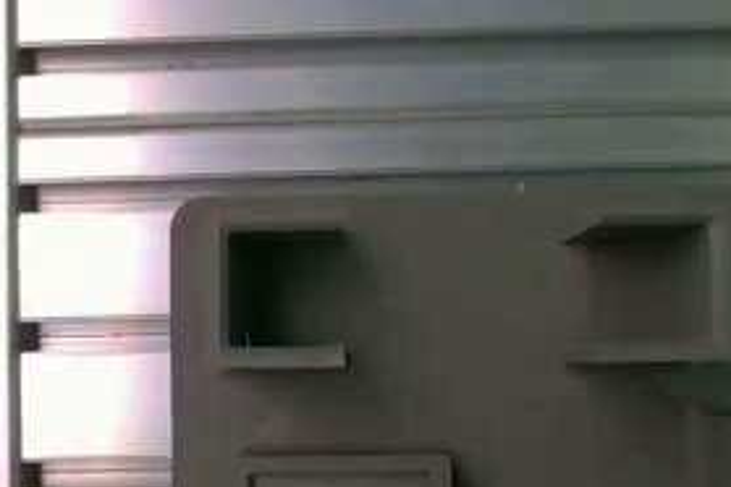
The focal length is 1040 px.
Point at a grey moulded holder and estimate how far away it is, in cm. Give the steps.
Position in the image: (656, 302)
Opposite edges: (652, 202), (656, 362)
Apparent size = sqrt((656 - 652)**2 + (362 - 202)**2) = 160 px
Physical size ~ 3.9 cm
Depth = focal length * physical size / apparent size = 1040 * 3.9 / 160 = 25.4 cm
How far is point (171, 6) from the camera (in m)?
0.30
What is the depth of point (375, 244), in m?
0.29
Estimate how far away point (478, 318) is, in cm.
28.6
